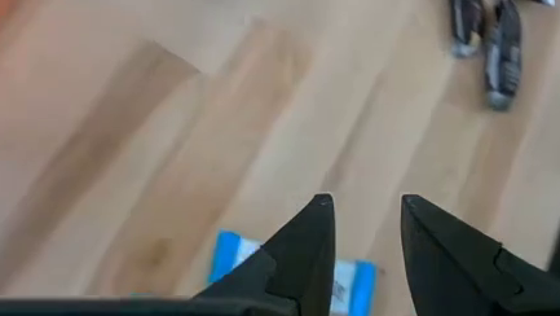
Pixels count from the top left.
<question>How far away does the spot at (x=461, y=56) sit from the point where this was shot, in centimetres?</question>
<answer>28.7 cm</answer>
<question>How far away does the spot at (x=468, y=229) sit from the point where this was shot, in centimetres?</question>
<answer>8.0 cm</answer>
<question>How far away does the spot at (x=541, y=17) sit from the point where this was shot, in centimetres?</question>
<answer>31.0 cm</answer>
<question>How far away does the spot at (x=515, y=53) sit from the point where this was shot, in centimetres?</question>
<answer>28.0 cm</answer>
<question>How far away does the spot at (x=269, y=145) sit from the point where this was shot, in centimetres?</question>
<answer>25.0 cm</answer>
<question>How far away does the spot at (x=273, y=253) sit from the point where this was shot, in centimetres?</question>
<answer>7.4 cm</answer>
